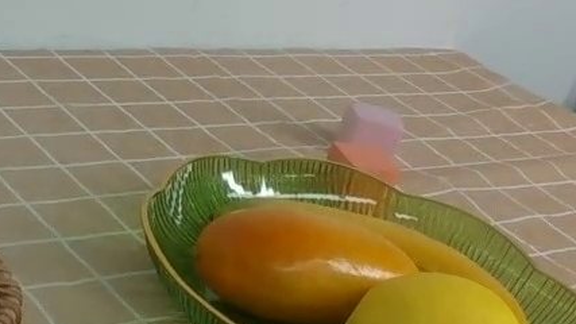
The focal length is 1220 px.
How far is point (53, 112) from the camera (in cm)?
85.5
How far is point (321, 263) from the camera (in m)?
0.605
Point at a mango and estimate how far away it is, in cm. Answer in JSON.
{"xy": [290, 263], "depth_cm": 60.7}
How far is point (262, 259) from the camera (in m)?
0.612
